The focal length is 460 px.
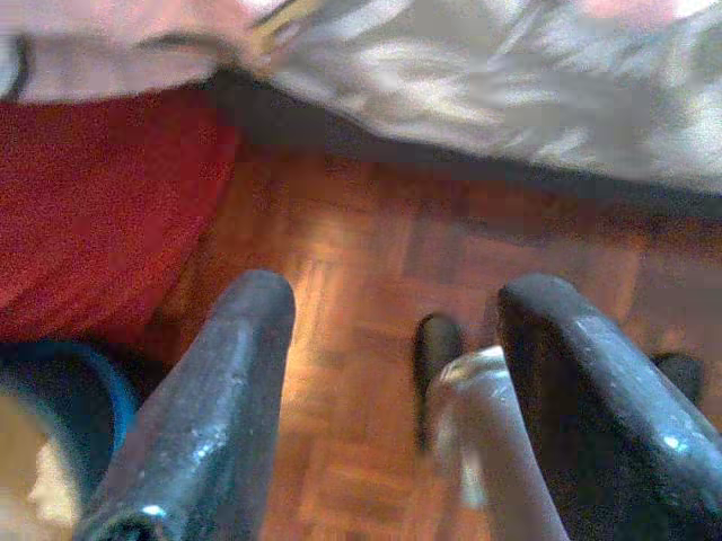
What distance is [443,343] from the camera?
24.92 inches

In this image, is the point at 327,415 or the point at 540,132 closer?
the point at 540,132

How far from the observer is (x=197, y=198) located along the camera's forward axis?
0.566m

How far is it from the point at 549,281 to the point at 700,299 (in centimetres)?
70.1

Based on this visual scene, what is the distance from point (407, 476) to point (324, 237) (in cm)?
37.0

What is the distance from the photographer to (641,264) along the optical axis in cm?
64.0

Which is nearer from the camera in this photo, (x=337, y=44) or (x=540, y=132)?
(x=337, y=44)

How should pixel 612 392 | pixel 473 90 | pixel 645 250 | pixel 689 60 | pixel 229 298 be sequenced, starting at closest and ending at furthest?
1. pixel 612 392
2. pixel 229 298
3. pixel 689 60
4. pixel 473 90
5. pixel 645 250

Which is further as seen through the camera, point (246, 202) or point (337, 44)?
point (246, 202)

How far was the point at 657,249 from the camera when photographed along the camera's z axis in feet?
2.093

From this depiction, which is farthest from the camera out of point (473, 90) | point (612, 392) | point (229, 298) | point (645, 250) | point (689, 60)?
point (645, 250)

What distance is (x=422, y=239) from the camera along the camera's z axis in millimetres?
669

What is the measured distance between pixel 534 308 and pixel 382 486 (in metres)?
0.649

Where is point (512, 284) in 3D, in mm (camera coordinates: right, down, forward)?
(33, 3, 96)

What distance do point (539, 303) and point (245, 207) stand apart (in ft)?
2.154

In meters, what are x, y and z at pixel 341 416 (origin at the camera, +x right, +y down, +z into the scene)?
(-0.027, 0.215, 0.670)

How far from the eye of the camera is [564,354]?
0.071 meters

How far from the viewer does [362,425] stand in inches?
26.18

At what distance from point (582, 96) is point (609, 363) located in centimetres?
30.1

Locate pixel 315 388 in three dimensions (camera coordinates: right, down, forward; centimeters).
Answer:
(-6.6, 17.5, 67.8)

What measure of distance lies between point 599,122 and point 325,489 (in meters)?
0.595

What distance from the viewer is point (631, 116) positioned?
31.5 centimetres

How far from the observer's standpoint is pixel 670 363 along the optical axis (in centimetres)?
61.8
